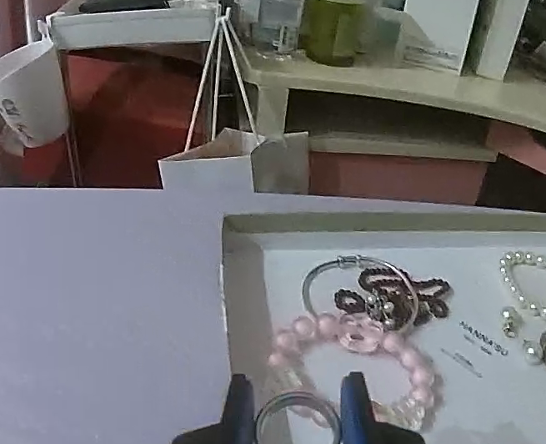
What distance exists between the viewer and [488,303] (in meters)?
0.32

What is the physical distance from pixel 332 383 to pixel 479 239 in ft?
0.58

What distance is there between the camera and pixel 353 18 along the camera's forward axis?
26.03 inches

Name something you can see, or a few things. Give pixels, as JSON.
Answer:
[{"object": "tray", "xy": [236, 305]}, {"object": "pearl bracelet", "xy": [543, 285]}, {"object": "silver ring", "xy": [297, 435]}, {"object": "pink bead bracelet", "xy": [357, 360]}]

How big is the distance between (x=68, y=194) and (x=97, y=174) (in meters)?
0.31

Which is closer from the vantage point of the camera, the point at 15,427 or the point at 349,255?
the point at 15,427

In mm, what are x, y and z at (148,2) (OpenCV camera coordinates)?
(-163, -287, 613)

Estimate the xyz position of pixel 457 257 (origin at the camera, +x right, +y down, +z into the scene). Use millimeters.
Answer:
(133, 24, 354)

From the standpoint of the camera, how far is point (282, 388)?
25.6 cm

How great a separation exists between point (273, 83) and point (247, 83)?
3.8 centimetres

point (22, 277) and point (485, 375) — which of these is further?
point (22, 277)

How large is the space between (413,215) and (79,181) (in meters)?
0.50

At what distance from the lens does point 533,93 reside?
753 millimetres

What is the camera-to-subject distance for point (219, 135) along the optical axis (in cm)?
66.8

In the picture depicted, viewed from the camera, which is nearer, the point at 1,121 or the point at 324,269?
the point at 324,269

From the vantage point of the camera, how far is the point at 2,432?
0.713 ft

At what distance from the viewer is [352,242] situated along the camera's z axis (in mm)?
349

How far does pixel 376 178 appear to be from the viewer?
0.77 m
